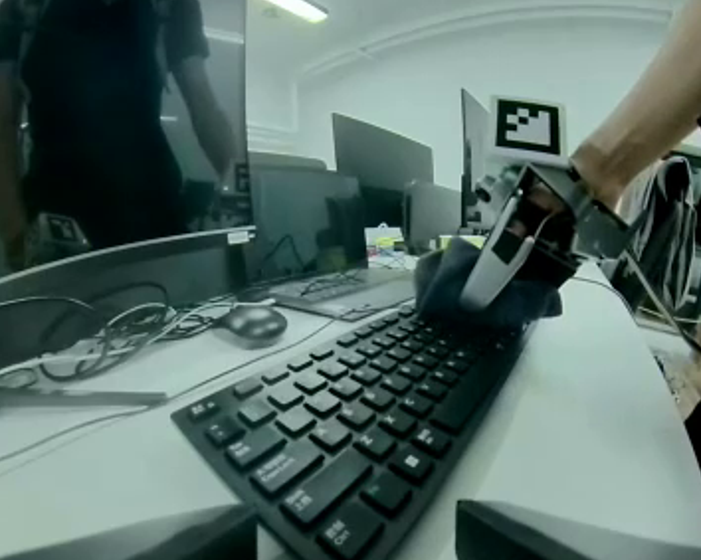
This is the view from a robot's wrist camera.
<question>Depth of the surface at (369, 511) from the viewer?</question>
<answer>8.4 cm</answer>
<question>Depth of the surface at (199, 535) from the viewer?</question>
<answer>4.9 cm</answer>
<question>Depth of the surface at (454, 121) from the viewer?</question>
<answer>274.5 cm</answer>
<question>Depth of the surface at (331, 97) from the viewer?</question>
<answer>338.2 cm</answer>
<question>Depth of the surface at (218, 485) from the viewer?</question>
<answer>11.7 cm</answer>
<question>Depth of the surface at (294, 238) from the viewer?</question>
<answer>57.3 cm</answer>
